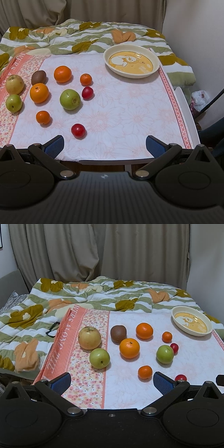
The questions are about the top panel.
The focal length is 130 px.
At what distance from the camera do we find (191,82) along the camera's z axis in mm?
603

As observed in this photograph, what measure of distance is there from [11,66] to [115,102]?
1.646ft

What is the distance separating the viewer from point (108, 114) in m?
0.328

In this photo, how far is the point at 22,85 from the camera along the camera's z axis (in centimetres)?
34.8

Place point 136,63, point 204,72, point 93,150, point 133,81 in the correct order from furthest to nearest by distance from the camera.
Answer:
point 204,72 > point 136,63 > point 133,81 > point 93,150

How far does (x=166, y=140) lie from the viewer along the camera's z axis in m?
0.289

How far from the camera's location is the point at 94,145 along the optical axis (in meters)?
0.280

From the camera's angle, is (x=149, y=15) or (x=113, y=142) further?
(x=149, y=15)

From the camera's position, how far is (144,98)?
1.182 ft

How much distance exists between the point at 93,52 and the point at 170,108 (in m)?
0.587

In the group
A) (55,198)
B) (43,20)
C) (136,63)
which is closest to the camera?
(55,198)

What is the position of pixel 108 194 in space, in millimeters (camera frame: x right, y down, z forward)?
(-1, 34, 45)

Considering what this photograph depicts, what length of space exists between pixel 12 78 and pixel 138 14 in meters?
1.533

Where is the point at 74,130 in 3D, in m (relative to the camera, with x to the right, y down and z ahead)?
(-0.083, 0.042, 0.276)

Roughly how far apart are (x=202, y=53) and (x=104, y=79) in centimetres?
80.4

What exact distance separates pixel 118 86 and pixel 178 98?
7.41 inches

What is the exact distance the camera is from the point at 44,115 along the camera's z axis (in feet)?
0.932

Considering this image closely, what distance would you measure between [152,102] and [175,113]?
0.075 meters

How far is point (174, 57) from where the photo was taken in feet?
2.093

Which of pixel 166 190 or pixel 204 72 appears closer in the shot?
pixel 166 190

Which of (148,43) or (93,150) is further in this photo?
(148,43)

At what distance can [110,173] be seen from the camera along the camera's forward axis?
59 millimetres

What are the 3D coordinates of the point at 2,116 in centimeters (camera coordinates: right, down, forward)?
(-35.2, 2.1, 30.2)
